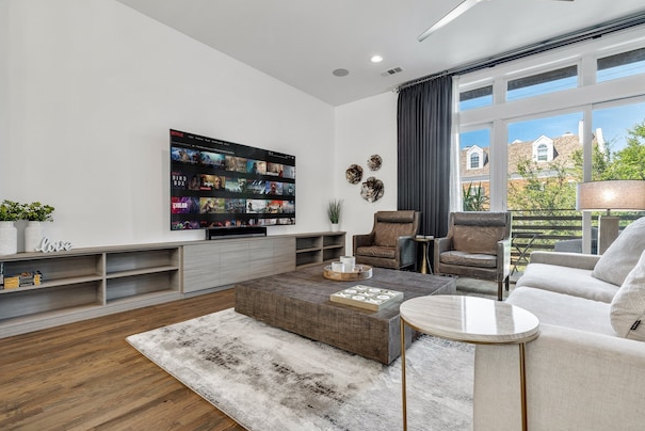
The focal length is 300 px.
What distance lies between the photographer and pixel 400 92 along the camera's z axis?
193 inches

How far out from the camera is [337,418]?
1.29m

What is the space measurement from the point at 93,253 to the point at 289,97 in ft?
11.6

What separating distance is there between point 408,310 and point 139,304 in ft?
9.39

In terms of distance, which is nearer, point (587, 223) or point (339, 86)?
point (587, 223)

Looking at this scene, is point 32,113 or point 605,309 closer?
point 605,309

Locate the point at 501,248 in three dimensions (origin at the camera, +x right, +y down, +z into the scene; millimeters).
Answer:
(1819, 330, 2986)

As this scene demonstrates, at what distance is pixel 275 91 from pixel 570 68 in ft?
13.0

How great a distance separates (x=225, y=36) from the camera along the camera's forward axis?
3617 mm

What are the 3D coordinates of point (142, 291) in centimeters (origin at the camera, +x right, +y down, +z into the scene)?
(-188, 80, 317)

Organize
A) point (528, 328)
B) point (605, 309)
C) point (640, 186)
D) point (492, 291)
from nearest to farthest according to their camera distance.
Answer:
point (528, 328)
point (605, 309)
point (640, 186)
point (492, 291)

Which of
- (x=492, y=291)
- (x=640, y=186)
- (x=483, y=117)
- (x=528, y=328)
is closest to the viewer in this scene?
(x=528, y=328)

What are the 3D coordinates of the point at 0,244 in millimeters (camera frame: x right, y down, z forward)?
(-2387, 219, 2279)

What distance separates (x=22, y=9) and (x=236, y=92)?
6.74ft

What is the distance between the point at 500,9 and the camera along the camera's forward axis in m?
3.02

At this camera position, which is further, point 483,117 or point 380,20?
point 483,117

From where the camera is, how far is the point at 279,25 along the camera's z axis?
336cm

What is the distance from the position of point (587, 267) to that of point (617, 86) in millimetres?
2456

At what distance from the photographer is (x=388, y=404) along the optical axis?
1.38 meters

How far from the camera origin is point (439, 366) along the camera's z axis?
173 centimetres

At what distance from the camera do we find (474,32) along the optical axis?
343cm

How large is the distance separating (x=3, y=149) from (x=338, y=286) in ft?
9.40

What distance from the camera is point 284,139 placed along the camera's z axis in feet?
15.9
